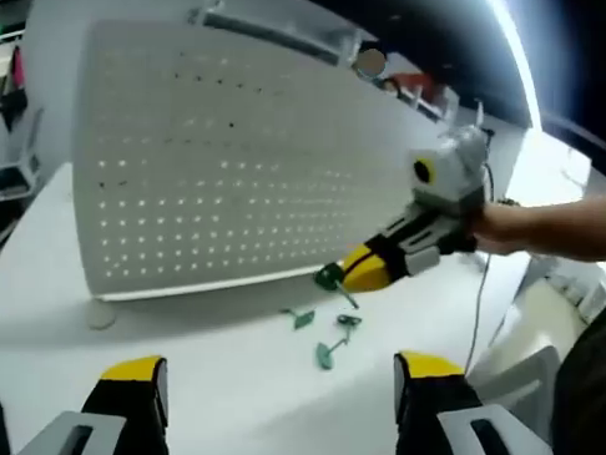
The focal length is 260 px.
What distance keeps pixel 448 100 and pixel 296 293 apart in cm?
522.3

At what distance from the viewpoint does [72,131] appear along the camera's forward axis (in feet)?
0.617

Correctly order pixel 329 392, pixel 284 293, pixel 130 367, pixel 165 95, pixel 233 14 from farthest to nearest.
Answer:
pixel 233 14, pixel 284 293, pixel 329 392, pixel 165 95, pixel 130 367

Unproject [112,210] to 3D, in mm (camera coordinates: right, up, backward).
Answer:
(-227, 23, -258)

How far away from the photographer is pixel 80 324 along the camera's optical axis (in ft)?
0.801

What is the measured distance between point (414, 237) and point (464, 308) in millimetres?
479

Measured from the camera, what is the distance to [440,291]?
0.599 m

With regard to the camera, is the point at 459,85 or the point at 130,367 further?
the point at 459,85

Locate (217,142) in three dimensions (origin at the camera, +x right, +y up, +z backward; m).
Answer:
(-0.103, 0.105, -0.302)

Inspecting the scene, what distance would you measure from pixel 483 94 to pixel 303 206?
201.76 inches

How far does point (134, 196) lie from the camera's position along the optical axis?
26.8 cm

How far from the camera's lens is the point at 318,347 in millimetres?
354

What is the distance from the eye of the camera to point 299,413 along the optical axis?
0.252 meters

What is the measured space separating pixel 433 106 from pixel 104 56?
197.61 inches

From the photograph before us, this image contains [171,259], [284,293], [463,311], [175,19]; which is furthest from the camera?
[175,19]

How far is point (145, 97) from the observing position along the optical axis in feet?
0.735

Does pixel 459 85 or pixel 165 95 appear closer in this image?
pixel 165 95

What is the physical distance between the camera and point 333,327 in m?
0.403

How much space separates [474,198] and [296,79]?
263 mm

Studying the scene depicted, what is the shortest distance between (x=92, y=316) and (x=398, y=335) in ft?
1.598

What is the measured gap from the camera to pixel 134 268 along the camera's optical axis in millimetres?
309

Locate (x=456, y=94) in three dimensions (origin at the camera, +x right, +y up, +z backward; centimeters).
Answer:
(305.8, 257.7, -404.1)

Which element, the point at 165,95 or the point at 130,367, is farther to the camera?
the point at 165,95
